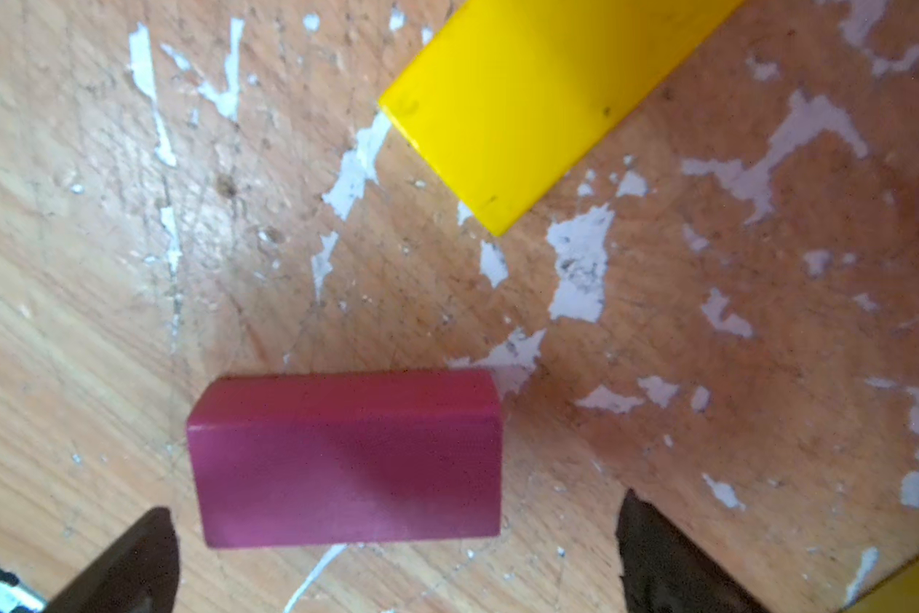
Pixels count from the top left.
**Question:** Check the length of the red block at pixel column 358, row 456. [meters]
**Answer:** 0.058 meters

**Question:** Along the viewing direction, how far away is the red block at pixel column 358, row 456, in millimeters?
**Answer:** 93 millimeters

